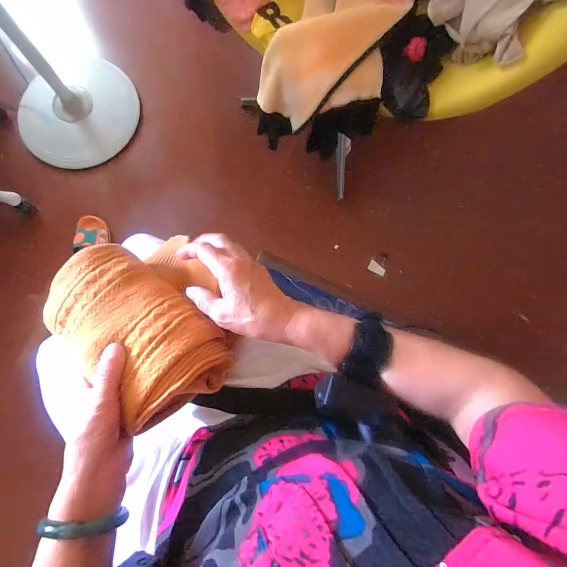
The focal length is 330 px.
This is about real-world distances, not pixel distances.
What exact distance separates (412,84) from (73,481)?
67.2cm

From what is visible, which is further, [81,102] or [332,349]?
[81,102]

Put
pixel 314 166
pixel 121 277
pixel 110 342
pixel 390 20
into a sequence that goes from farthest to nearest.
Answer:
pixel 314 166
pixel 390 20
pixel 121 277
pixel 110 342

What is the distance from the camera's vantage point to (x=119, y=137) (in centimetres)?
98.8

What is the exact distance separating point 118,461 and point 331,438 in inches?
7.87

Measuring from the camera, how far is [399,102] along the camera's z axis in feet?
1.81

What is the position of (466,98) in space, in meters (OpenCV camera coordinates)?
(0.278, -0.287, 0.536)

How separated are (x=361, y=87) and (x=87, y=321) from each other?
533 millimetres

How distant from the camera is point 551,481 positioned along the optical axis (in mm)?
192

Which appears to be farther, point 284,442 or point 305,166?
point 305,166

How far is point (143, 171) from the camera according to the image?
1024 millimetres

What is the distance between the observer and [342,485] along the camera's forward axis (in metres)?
0.22

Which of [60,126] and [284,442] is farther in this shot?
[60,126]

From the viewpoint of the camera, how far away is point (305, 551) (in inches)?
7.51

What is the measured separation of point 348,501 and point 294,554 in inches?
1.72

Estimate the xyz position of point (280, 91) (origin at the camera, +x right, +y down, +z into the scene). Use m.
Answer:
(-0.009, -0.343, 0.585)

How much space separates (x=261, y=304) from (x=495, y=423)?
197mm

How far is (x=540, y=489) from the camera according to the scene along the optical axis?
0.19 meters

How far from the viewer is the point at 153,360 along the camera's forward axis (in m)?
0.29

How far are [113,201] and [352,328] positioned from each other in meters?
0.99

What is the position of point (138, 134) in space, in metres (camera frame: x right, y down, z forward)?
(-0.475, -0.482, 1.018)

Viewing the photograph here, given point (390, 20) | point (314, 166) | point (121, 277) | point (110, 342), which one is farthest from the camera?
point (314, 166)

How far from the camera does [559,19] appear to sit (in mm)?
472
